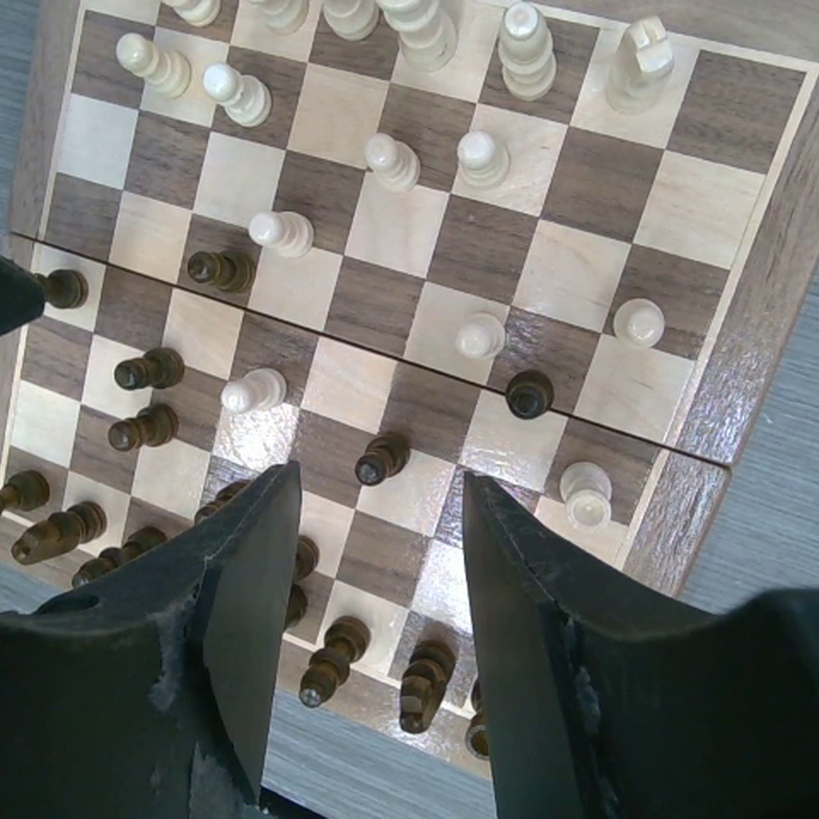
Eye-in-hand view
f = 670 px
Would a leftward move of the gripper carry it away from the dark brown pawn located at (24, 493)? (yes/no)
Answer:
No
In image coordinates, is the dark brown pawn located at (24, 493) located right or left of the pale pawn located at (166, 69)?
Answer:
Left
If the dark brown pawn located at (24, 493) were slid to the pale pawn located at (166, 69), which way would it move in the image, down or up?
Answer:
Up
